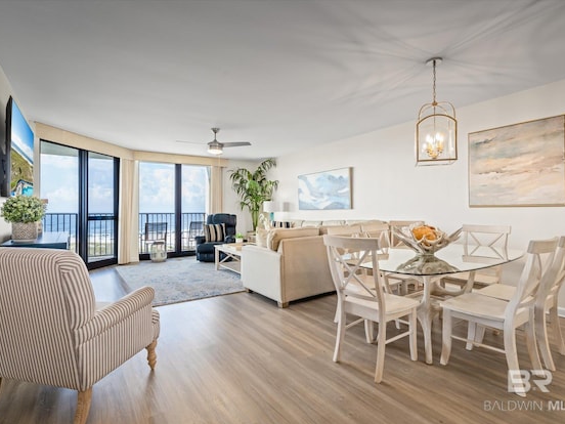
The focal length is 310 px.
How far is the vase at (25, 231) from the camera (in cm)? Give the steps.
Edge pixels: (11, 232), (39, 230)
True size ≈ 24.5 cm
Size in pixels = √((39 − 11)² + (232 − 230)²) = 28 px
Distance = focal length × true size / size in pixels = 310 × 24.5 / 28 = 271.2 cm
